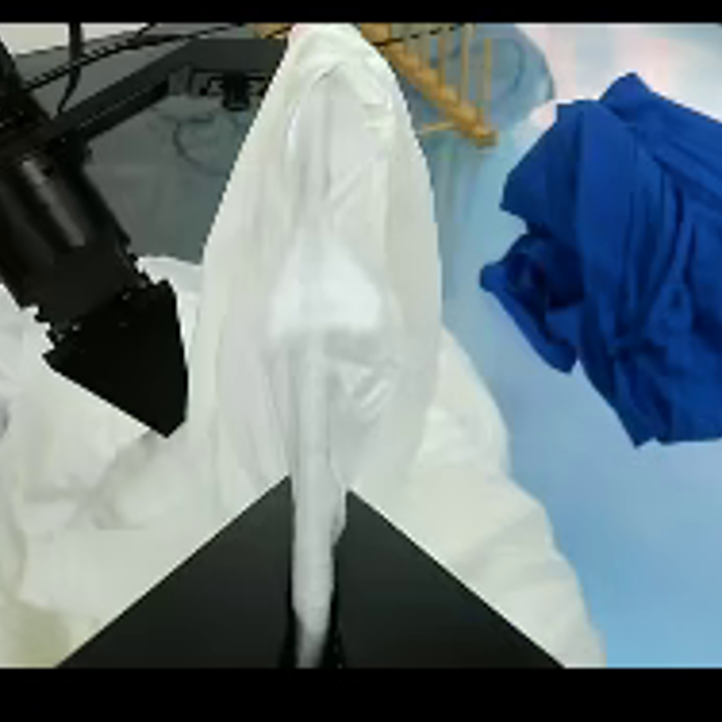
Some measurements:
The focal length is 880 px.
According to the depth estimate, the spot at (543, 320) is 27.4 in from the camera.
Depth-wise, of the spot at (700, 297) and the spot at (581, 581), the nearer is the spot at (581, 581).
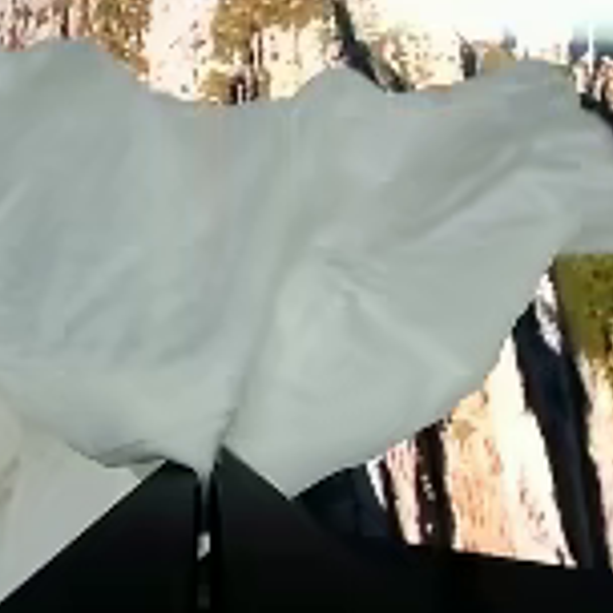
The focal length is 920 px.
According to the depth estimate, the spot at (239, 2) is 21.7 in from the camera.
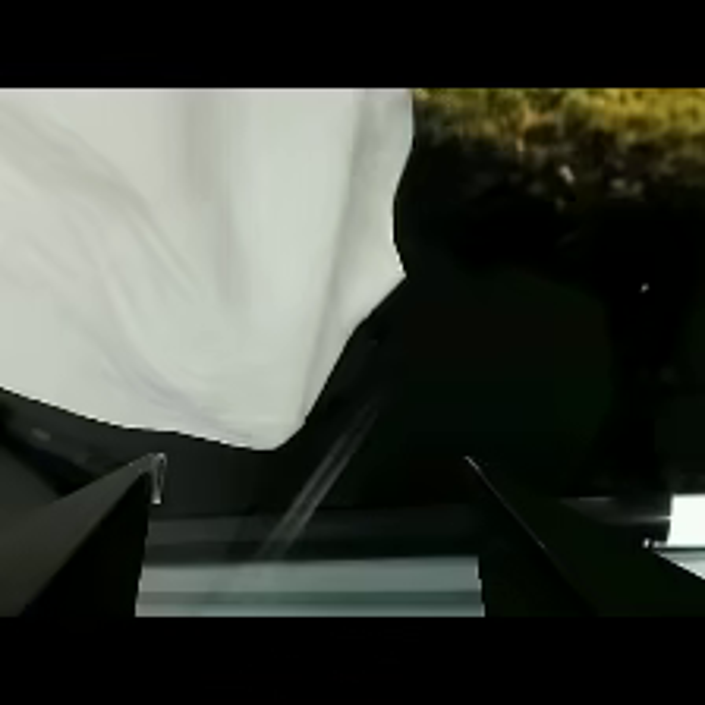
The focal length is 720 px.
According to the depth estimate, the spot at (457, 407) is 10.6 in from the camera.
